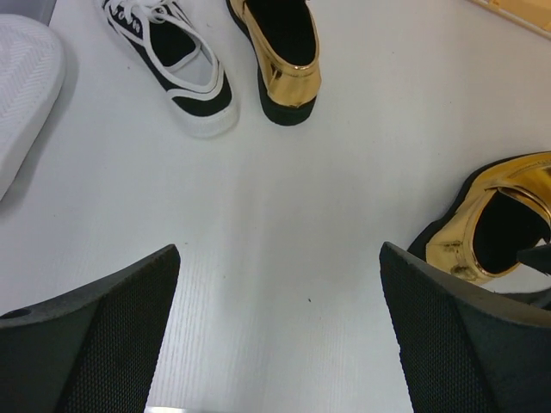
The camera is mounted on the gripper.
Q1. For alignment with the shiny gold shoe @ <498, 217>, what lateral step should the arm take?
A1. 25.5 centimetres right.

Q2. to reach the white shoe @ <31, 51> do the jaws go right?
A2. No.

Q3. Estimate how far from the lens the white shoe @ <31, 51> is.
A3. 37.8 centimetres.

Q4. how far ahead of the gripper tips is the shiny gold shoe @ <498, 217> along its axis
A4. 15.8 centimetres.

